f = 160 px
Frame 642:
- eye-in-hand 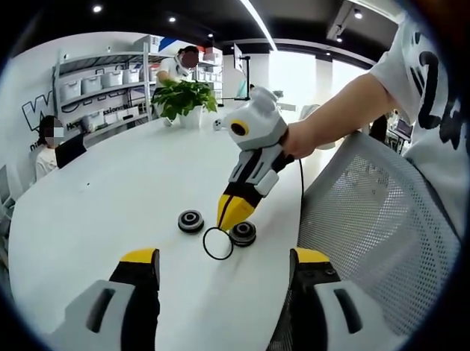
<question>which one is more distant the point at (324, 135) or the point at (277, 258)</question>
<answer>The point at (324, 135)</answer>
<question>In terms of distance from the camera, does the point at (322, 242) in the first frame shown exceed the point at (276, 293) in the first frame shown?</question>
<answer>Yes</answer>
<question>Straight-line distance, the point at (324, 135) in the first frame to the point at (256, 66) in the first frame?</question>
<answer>5.466 meters</answer>
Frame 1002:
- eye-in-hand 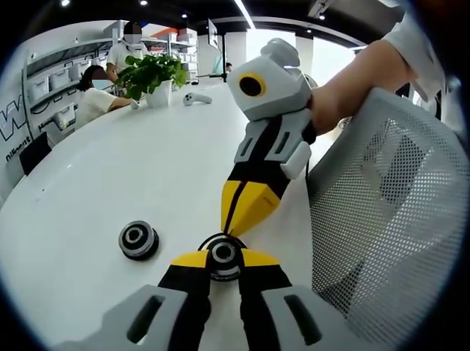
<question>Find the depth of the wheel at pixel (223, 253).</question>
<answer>0.125 meters</answer>
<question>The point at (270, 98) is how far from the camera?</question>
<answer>0.136 meters</answer>
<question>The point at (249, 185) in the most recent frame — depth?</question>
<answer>0.122 meters</answer>
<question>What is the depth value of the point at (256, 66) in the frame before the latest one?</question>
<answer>4.342 meters</answer>
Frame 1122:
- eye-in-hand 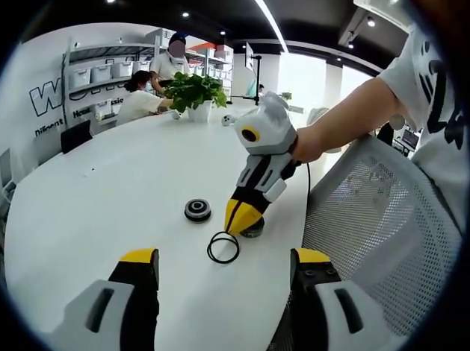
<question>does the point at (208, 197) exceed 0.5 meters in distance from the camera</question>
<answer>No</answer>
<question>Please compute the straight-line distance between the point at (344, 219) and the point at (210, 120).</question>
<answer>0.875 meters</answer>
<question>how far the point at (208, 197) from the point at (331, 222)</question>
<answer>0.231 meters</answer>
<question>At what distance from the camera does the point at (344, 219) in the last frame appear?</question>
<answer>0.204 meters</answer>
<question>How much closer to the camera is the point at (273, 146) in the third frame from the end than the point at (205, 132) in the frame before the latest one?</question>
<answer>0.156 meters</answer>
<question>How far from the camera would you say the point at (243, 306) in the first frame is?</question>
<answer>0.144 meters</answer>
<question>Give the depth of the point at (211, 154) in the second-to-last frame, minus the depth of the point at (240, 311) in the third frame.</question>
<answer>0.152 meters</answer>
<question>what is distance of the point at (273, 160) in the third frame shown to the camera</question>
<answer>0.214 meters</answer>
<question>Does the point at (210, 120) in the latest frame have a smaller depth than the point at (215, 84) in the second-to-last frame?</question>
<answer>Yes</answer>
